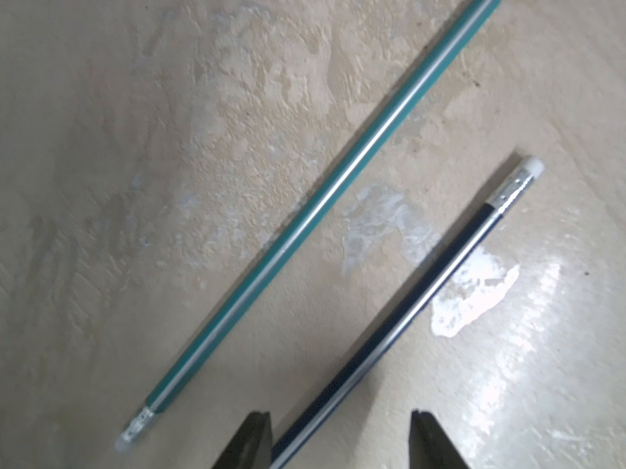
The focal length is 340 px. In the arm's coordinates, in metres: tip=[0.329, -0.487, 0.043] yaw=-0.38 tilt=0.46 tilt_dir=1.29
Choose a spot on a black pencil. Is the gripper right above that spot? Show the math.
Black pencil: pixel (403, 320)
Spot straight below the gripper: (349, 402)
Error right in the image ~ 0.017 m
Error up in the image ~ 0.026 m
Image right, in the arm's axes = (cos(yaw), sin(yaw)) = (cos(-0.38), sin(-0.38)) = (0.929, -0.371)
Image up, in the arm's axes = (-sin(yaw), cos(yaw)) = (0.371, 0.929)
Move = error right * image right + error up * image up = 0.017 * (0.929, -0.371) + 0.026 * (0.371, 0.929) = (0.025, 0.018) m
New position = tip + move = (0.329, -0.487) + (0.025, 0.018) = (0.354, -0.469) m
Length of the move = sqrt(0.025**2 + 0.018**2) = 0.031 m
Lined up (within 0.02 m)? 0.031 >= 0.02, so no
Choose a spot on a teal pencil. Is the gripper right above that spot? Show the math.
Teal pencil: pixel (318, 209)
Spot straight below the gripper: (349, 402)
Error right in the image ~ -0.009 m
Error up in the image ~ 0.059 m
Image right, in the arm's axes = (cos(yaw), sin(yaw)) = (cos(-0.38), sin(-0.38)) = (0.929, -0.371)
Image up, in the arm's axes = (-sin(yaw), cos(yaw)) = (0.371, 0.929)
Move = error right * image right + error up * image up = -0.009 * (0.929, -0.371) + 0.059 * (0.371, 0.929) = (0.014, 0.058) m
New position = tip + move = (0.329, -0.487) + (0.014, 0.058) = (0.343, -0.429) m
Length of the move = sqrt(0.014**2 + 0.058**2) = 0.060 m
Lined up (within 0.02 m)? 0.060 >= 0.02, so no
